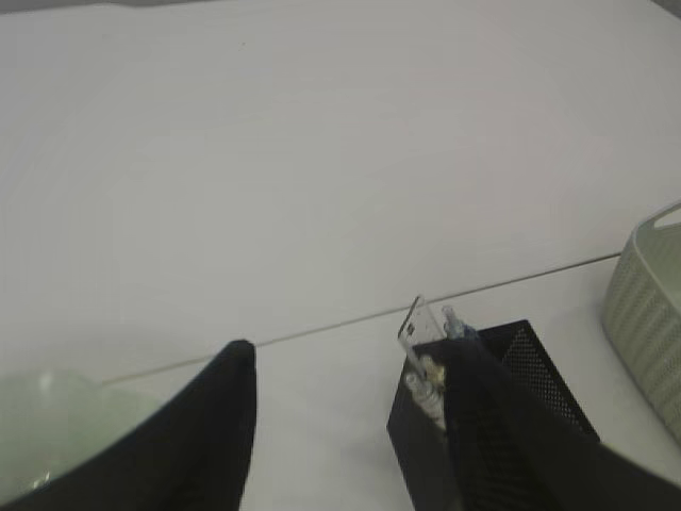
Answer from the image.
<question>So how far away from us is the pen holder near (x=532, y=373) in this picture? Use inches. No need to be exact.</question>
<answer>12</answer>
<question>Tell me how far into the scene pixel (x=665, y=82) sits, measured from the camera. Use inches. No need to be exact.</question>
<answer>26</answer>
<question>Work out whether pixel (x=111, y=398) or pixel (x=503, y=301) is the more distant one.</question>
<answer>pixel (x=503, y=301)</answer>
